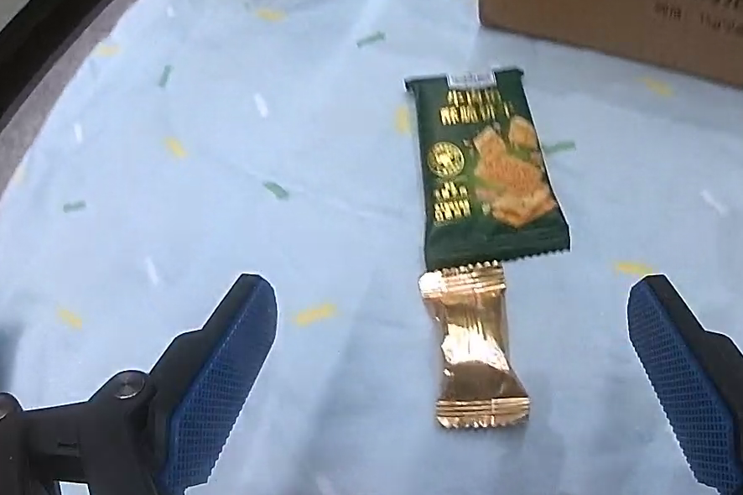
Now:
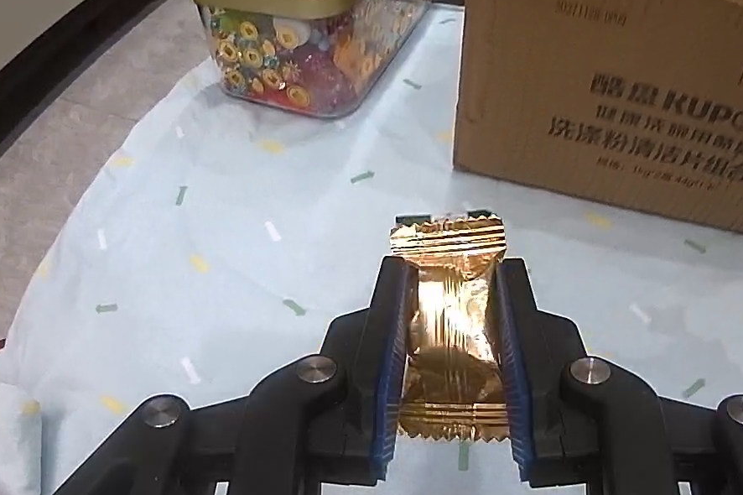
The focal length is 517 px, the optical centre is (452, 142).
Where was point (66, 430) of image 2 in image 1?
[24, 346]
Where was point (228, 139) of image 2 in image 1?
[222, 13]
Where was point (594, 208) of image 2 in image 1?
[653, 73]
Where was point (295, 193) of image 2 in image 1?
[291, 62]
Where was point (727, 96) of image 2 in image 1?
out of view
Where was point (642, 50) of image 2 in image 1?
out of view
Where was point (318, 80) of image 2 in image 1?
out of view
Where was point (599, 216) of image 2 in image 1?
[659, 82]
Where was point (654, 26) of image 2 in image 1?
out of view
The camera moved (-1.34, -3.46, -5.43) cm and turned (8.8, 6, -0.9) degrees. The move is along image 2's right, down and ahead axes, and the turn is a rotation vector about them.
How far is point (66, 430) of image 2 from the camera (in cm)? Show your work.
Same point in image 1: (24, 346)
Lens distortion: too large to triangulate
Depth ≈ 17.3 cm
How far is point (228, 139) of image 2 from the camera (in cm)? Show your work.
Same point in image 1: (222, 13)
Lens distortion: too large to triangulate
Depth ≈ 32.6 cm
